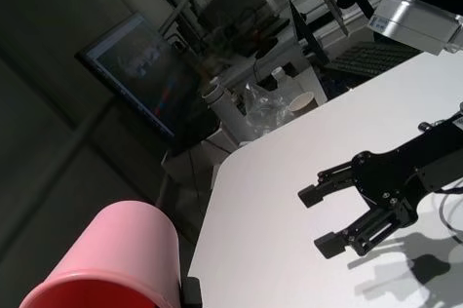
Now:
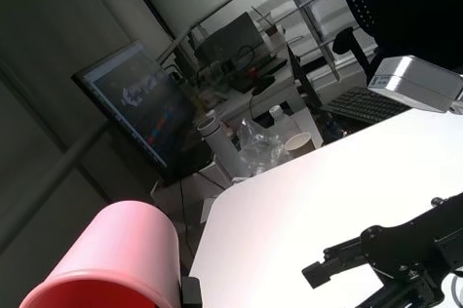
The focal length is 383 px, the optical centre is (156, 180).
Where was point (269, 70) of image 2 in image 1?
[272, 31]
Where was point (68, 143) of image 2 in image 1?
[77, 122]
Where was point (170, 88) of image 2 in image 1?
[172, 58]
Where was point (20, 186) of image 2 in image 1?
[35, 166]
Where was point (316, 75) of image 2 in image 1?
[323, 32]
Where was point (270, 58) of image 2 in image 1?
[273, 19]
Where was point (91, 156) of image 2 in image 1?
[100, 132]
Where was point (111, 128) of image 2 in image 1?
[118, 102]
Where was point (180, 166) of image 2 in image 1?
[188, 135]
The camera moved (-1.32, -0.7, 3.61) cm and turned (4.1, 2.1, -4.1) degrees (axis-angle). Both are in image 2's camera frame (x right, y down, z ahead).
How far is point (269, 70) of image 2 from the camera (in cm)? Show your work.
In image 1: (272, 31)
Lens distortion: small
With the camera's turn undone = (272, 31) rotated by (-4.1, -2.1, 4.1) degrees = (263, 71)
Disparity in x = 263 - 269 = -6 px, too small to triangulate
Depth ≈ 160.5 cm
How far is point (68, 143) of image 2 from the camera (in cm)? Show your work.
In image 1: (77, 122)
Lens distortion: small
With the camera's turn undone = (77, 122) rotated by (-4.1, -2.1, 4.1) degrees = (66, 143)
Disparity in x = 66 - 68 = -2 px, too small to triangulate
Depth ≈ 144.9 cm
